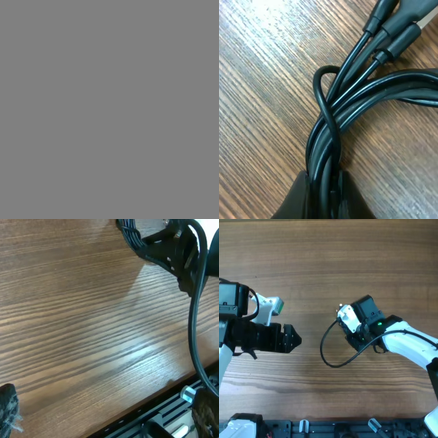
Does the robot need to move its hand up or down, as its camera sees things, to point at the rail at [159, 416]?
down

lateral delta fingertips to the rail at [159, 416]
right 93mm

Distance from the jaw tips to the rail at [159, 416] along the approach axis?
194mm

